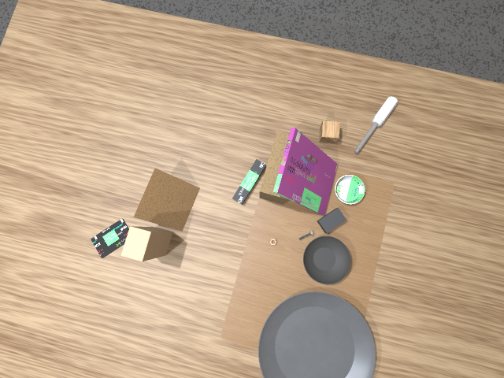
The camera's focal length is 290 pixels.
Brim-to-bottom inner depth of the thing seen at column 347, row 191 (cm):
1.4
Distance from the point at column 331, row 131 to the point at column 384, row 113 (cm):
13.6
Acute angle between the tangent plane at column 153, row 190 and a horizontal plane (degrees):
49
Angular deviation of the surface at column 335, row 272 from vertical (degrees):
56
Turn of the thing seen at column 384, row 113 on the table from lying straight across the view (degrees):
53
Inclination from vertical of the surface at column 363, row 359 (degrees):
60
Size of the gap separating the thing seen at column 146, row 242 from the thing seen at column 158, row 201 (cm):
0.8
